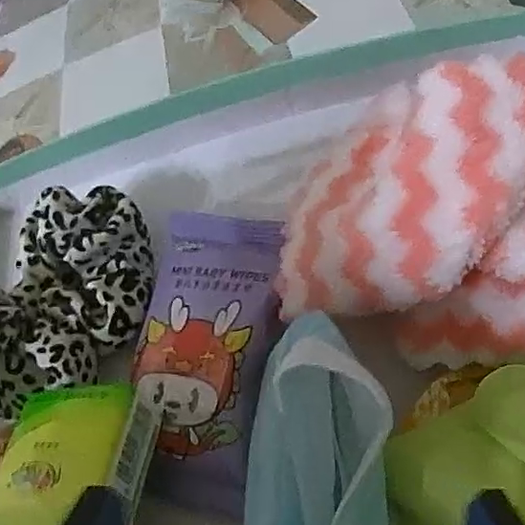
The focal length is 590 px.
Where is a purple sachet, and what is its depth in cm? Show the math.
Location: (210, 326)
Endpoints: (176, 501), (232, 217)
Size in pixels = √((232 - 176)² + (501 - 217)²) = 289 px
Actual size ≈ 10.1 cm
Distance from the camera = focal length · actual size / size in pixels = 590 · 10.1 / 289 = 20.6 cm
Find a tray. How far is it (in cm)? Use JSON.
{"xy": [231, 145], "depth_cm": 24.5}
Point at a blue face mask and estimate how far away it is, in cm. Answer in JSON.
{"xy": [317, 512], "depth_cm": 14.5}
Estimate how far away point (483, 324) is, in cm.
16.1
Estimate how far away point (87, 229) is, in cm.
21.0
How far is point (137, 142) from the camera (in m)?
0.24
